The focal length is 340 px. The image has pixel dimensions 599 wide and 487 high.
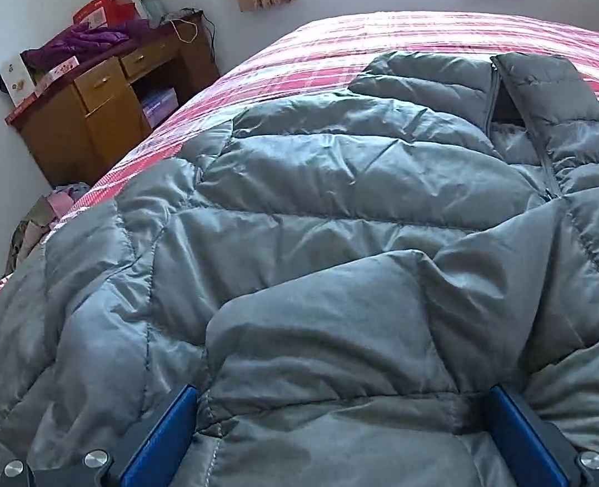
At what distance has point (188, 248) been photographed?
0.13m

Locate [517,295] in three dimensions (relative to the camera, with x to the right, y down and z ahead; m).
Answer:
(0.064, 0.014, 0.086)

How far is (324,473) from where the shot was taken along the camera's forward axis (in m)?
0.07

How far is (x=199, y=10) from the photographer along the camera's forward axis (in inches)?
66.14

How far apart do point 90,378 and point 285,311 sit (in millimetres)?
66

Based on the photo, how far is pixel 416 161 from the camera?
14.3cm

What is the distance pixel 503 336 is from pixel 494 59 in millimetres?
200

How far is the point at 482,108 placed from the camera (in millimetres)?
180

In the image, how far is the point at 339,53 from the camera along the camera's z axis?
0.47 meters

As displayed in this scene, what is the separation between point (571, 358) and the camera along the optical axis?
0.233ft

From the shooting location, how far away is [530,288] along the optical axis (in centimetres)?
8.6

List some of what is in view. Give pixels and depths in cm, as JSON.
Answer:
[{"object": "wooden desk", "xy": [110, 109], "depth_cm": 121.5}, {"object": "large grey quilted puffer jacket", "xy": [366, 215], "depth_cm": 12.5}]

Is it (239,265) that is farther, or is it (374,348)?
(239,265)

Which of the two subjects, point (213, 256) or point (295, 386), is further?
point (213, 256)

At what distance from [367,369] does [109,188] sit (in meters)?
0.32

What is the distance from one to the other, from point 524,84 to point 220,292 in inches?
8.67

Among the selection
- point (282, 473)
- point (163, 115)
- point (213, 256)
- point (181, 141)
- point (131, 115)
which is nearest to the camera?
point (282, 473)

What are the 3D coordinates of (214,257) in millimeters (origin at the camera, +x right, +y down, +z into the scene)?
(-31, 5, 124)
